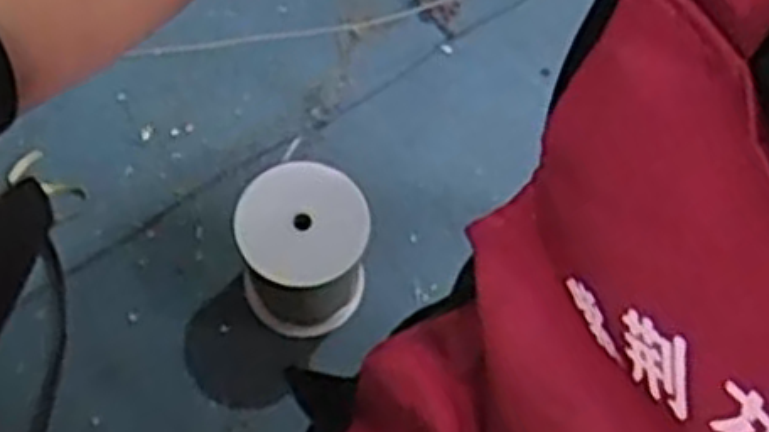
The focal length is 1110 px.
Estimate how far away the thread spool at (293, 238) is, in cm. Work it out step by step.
Endpoints: (302, 160), (302, 338)
Real span ≈ 17.9 cm
Span in pixels = 338 - 160 = 178 px
Depth = focal length * real span / span in pixels = 1110 * 17.9 / 178 = 111.6 cm
